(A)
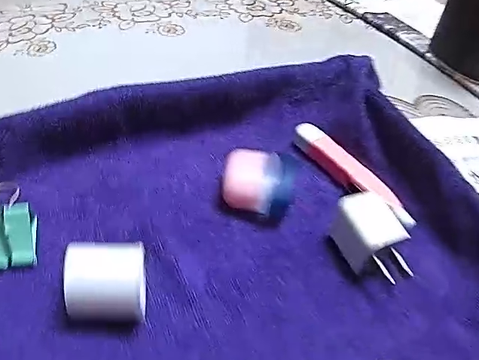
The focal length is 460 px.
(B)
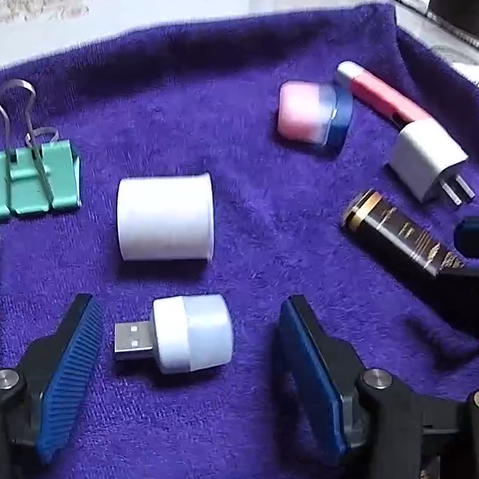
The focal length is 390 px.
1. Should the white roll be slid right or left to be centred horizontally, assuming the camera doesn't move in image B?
right
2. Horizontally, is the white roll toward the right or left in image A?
left
